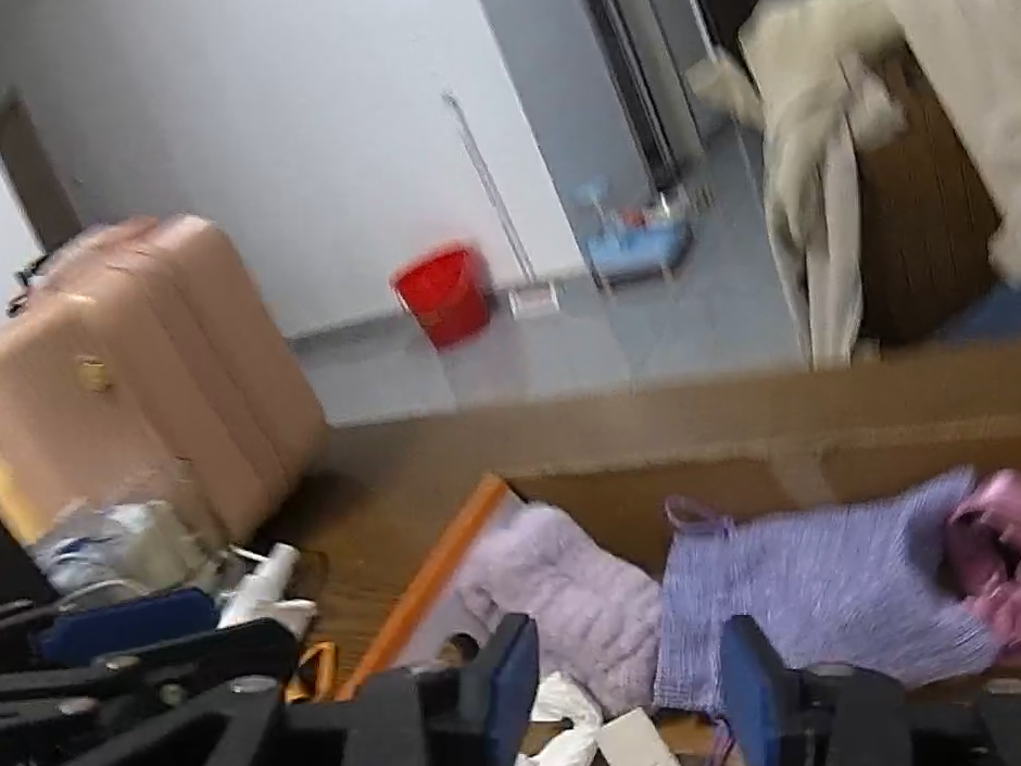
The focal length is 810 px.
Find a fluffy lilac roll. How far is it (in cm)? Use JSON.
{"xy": [561, 605], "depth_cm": 31.7}
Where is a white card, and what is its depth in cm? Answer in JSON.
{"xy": [648, 763], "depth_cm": 26.5}
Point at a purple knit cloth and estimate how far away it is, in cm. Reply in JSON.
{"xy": [799, 581], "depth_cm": 30.0}
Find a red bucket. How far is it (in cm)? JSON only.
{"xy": [439, 293], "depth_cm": 289.8}
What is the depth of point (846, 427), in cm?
44.2
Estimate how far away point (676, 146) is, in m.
3.792
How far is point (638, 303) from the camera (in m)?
2.642
